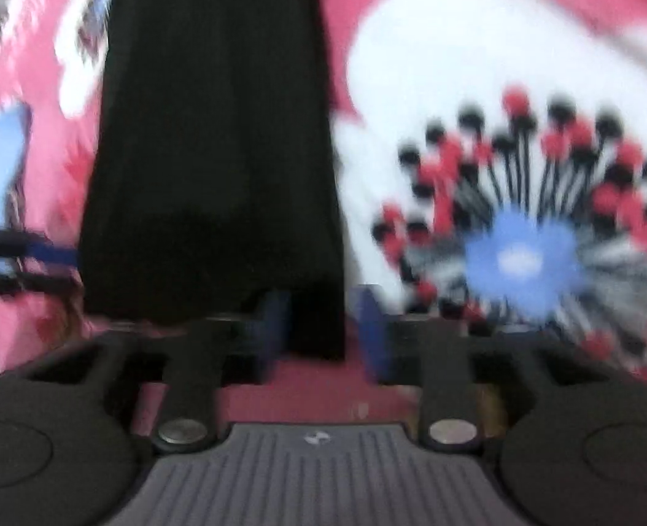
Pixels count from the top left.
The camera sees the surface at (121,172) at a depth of 267 mm.
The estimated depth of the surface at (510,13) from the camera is 140 mm.
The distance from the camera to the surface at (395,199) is 177 mm.
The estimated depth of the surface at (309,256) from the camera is 193 mm.
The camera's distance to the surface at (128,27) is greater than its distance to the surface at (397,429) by 200 mm.
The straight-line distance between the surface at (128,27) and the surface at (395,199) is 230 mm.
